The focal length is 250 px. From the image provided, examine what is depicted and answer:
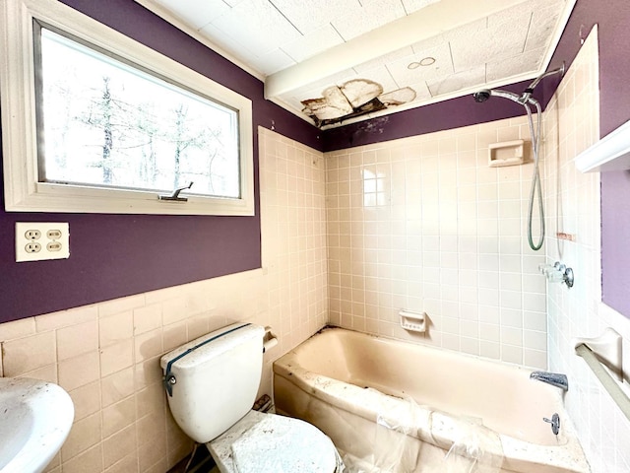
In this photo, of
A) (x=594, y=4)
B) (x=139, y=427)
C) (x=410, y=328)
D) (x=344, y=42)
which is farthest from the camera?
(x=410, y=328)

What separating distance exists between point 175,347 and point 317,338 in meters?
1.17

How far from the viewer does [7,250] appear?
0.76 meters

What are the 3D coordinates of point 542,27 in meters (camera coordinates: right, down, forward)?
(1.03, -0.94, 1.14)

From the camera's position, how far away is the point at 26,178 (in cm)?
78

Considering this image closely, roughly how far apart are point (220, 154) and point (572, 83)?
167 centimetres

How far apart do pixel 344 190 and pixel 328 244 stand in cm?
51

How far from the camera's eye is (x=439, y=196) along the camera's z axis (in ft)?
6.03

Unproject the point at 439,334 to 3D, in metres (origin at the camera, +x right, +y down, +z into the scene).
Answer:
(0.92, 0.73, 1.87)

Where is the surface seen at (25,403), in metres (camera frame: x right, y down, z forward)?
(-0.74, 0.42, 0.64)

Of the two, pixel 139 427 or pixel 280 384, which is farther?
pixel 280 384

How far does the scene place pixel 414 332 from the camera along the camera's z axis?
1961mm

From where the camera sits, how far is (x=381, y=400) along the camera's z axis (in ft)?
4.37

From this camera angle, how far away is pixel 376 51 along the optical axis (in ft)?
4.13

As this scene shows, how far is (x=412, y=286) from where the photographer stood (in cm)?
196

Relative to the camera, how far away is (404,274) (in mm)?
1990

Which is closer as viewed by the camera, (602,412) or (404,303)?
(602,412)

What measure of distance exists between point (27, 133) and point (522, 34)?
2.02m

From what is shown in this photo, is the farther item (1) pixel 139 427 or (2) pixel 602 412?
(1) pixel 139 427

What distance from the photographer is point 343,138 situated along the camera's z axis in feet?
7.25

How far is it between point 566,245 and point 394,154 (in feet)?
3.93

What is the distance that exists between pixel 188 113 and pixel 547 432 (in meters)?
2.54

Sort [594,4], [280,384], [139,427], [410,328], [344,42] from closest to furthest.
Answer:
[594,4]
[139,427]
[344,42]
[280,384]
[410,328]
